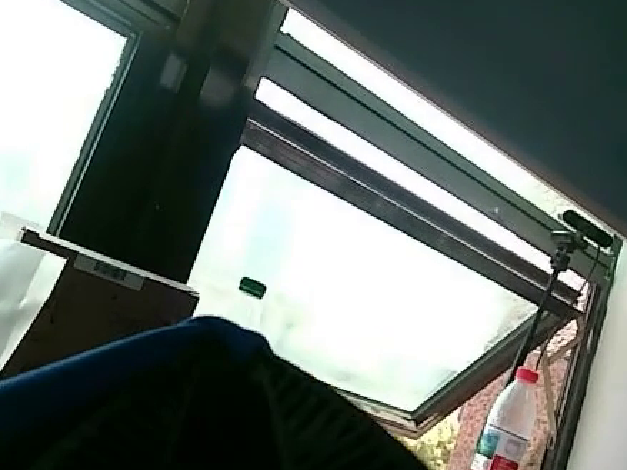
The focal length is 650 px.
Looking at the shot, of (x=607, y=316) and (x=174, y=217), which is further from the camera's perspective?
(x=607, y=316)

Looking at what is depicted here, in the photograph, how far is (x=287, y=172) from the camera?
101.3 centimetres

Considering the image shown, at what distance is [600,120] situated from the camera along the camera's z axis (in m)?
0.94

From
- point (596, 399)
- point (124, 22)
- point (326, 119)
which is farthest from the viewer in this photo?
point (596, 399)

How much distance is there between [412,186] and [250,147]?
311 mm

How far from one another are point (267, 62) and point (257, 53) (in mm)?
18

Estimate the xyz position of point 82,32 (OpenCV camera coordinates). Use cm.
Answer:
(-27.0, -23.7, 74.4)

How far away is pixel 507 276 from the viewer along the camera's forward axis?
128.7 cm

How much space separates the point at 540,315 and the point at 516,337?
0.585 ft

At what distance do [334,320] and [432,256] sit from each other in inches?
8.87

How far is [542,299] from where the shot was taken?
132.1 centimetres

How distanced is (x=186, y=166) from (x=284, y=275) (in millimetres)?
353

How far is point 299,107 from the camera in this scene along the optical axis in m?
0.96

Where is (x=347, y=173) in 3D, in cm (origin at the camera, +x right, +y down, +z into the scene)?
(5.3, -9.7, 102.8)

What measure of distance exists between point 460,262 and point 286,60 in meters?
0.54

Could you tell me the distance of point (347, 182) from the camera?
3.389 feet

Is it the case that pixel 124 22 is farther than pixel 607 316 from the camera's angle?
No

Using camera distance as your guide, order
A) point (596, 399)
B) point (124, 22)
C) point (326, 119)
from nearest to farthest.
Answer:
point (124, 22), point (326, 119), point (596, 399)

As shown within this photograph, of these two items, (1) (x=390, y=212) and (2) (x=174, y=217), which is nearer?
(2) (x=174, y=217)

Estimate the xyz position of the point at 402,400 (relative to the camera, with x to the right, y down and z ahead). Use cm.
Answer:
(17.8, 33.5, 132.2)

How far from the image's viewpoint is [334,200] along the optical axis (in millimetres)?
1086

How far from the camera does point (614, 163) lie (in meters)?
0.97

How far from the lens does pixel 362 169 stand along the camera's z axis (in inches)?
41.18
